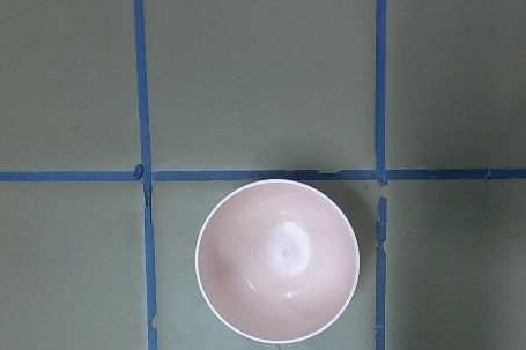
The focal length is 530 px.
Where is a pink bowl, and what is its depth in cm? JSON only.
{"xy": [278, 252], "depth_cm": 54.0}
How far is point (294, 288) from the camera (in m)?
0.540
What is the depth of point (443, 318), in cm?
54.8
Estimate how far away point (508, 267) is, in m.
0.538
